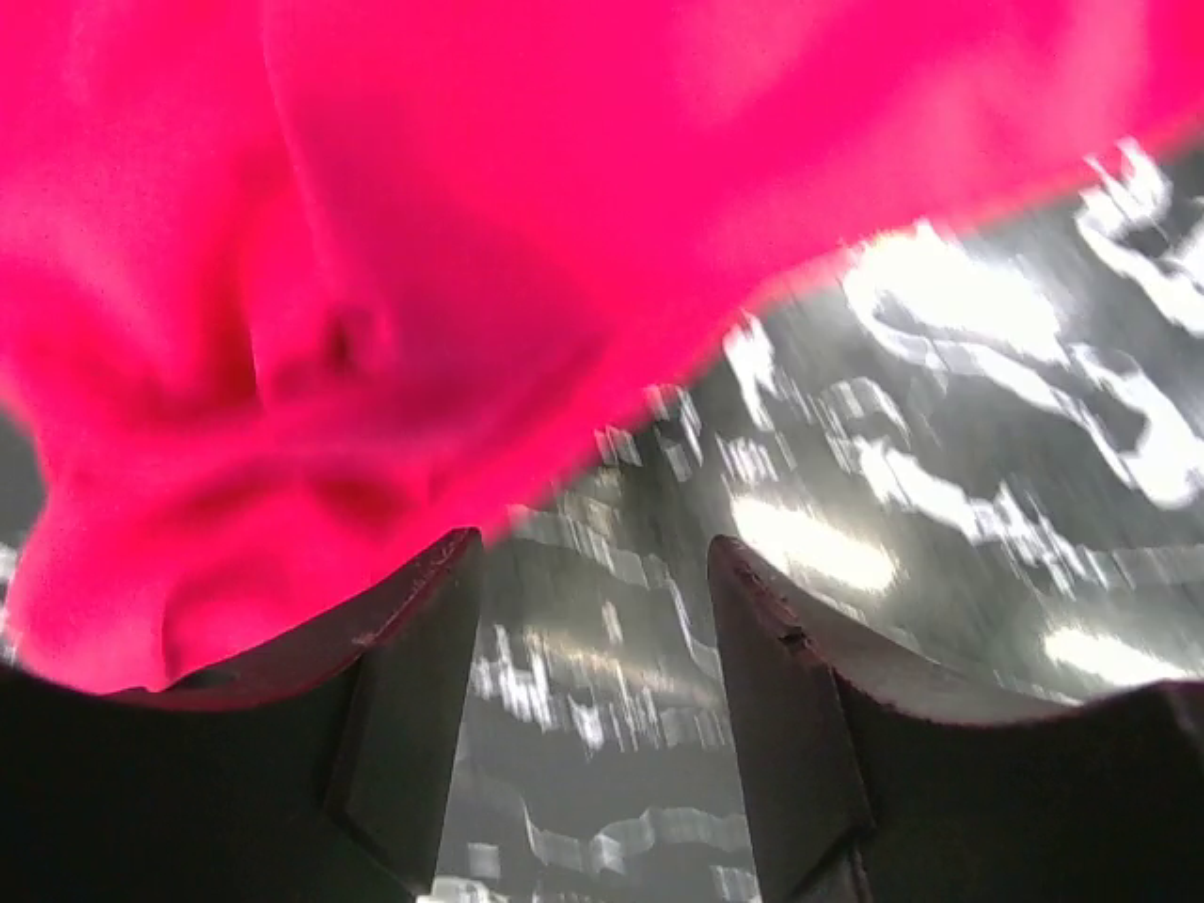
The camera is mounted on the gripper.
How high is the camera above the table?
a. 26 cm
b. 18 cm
b
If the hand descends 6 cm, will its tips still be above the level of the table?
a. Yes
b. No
b
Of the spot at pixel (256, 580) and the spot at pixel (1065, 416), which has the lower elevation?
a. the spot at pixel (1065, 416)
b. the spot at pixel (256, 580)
a
